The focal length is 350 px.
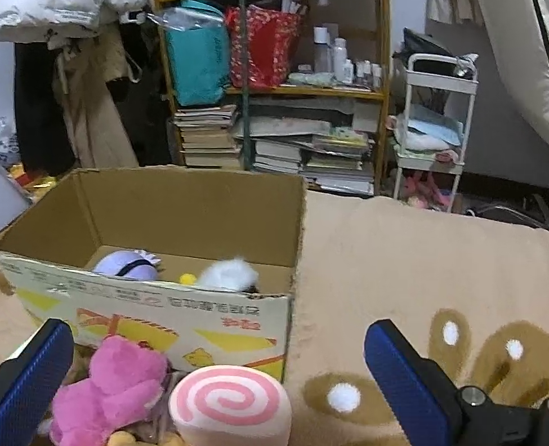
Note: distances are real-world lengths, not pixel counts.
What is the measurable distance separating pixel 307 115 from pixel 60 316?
3.224 feet

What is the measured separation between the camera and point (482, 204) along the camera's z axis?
1.172 m

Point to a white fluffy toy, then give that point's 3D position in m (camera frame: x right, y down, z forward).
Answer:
[227,272], at (-0.038, 0.041, 0.281)

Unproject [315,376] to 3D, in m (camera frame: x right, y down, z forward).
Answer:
(0.037, 0.126, 0.267)

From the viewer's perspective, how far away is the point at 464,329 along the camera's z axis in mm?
293

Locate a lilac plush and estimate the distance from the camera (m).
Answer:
[126,267], 0.287 m

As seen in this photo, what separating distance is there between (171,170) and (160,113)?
3.028 feet

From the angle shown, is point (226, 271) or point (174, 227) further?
point (174, 227)

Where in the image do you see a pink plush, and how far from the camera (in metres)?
[107, 398], 0.195 metres

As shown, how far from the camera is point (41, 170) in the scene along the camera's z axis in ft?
3.098

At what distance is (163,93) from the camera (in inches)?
43.42

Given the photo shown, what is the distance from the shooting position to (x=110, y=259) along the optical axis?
0.293 metres

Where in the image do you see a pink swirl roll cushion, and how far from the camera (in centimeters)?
(229, 412), 19.1 centimeters

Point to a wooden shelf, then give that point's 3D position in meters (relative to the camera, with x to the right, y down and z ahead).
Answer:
[315,90], at (0.128, -0.386, 0.973)

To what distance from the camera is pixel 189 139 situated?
1.096 m

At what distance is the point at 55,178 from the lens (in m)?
0.987

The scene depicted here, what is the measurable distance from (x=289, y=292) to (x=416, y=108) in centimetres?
95.2

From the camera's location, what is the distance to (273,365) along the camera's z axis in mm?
235

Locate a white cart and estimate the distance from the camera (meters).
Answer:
(434,125), 0.901 meters

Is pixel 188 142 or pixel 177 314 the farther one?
pixel 188 142

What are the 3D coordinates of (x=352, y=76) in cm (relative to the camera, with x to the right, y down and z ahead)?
(25.6, -45.1, 100.0)

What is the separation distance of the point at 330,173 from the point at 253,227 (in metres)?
0.846

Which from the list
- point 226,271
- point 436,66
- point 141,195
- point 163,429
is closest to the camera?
point 163,429
